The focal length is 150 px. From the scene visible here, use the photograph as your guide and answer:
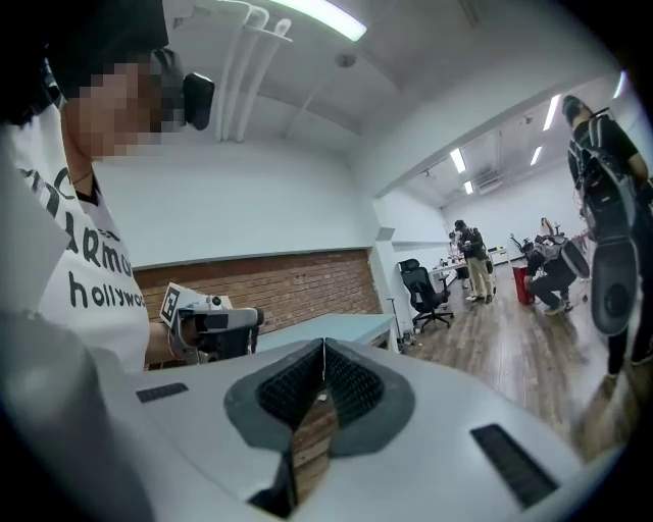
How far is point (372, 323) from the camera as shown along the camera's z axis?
89.4 cm

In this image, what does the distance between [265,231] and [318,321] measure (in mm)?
937

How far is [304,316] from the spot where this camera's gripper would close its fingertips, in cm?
144.6

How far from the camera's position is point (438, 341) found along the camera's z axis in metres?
1.588

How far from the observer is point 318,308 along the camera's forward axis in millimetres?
1570

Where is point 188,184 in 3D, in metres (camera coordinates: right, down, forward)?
(-1.217, -0.708, 1.024)

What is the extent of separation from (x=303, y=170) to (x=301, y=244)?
1.028 m

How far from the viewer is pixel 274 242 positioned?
1.367m

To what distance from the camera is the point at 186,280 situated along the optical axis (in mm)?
985

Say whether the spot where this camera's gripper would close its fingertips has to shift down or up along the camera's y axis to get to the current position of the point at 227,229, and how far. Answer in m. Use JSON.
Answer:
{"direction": "up", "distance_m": 0.331}

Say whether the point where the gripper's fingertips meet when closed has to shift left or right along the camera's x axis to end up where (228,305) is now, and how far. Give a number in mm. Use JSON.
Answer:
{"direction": "left", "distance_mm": 623}

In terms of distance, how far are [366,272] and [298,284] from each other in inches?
40.65

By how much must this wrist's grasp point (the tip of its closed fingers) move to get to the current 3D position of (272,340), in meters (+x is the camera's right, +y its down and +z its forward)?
(-0.357, 0.491, 0.891)

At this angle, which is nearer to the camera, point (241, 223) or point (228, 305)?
point (228, 305)

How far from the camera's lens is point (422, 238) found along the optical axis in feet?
10.976

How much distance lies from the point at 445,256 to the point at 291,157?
5321 millimetres

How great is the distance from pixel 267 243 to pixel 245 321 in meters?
1.235

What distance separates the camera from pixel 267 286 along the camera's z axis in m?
1.347

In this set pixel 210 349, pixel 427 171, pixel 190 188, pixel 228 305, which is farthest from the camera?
pixel 427 171

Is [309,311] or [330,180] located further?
[330,180]

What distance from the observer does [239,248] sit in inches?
46.58

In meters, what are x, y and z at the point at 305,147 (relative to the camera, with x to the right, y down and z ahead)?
(-0.276, -1.693, 1.942)

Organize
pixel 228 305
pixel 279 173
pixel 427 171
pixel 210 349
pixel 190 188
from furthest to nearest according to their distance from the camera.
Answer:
pixel 427 171 → pixel 279 173 → pixel 190 188 → pixel 228 305 → pixel 210 349

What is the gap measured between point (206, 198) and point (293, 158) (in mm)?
1199

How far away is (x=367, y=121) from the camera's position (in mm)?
1874

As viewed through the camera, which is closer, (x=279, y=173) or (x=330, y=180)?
(x=279, y=173)

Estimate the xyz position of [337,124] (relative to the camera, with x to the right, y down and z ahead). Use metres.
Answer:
(0.183, -1.993, 1.787)
